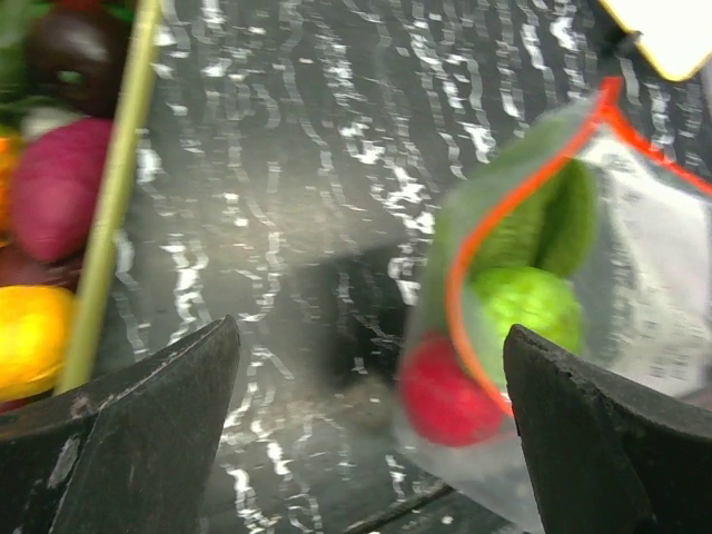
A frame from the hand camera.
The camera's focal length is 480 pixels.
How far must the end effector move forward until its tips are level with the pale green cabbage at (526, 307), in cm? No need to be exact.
5 cm

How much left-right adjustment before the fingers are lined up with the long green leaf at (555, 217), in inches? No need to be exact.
right: 3 in

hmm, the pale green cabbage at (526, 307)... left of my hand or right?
right

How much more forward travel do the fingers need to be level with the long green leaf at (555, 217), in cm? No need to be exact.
8 cm

